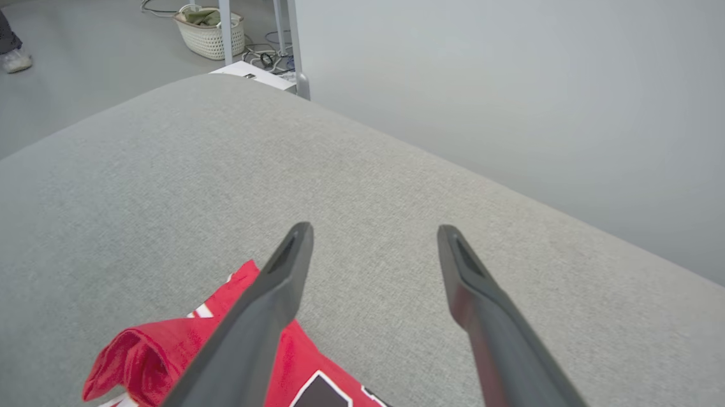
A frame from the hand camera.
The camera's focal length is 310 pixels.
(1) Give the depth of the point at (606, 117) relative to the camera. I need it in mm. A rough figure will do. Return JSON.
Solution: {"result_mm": 458}
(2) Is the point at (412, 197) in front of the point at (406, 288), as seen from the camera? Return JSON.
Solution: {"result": false}
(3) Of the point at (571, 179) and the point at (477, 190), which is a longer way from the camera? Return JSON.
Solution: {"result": "point at (571, 179)"}
